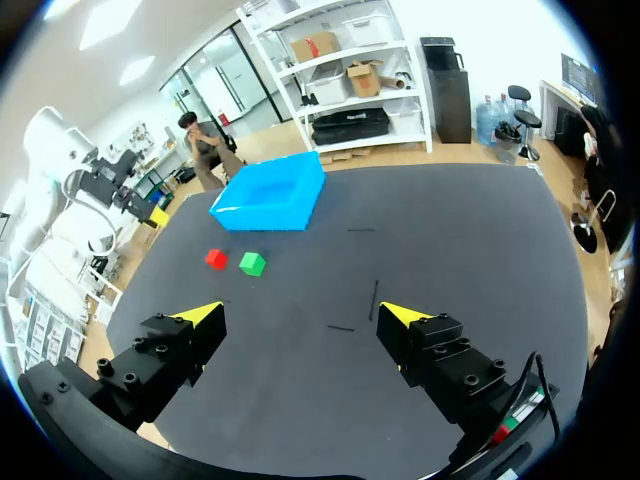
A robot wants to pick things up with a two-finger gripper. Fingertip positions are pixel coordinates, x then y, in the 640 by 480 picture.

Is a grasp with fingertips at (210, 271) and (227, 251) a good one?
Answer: Yes

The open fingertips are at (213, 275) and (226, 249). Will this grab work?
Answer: Yes

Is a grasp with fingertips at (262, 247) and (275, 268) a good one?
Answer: No

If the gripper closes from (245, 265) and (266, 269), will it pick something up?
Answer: Yes

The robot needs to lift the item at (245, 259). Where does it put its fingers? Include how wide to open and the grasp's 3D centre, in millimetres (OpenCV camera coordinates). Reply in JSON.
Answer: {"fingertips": [[246, 282], [262, 252]], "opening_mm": 65, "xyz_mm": [-97, 61, 370]}

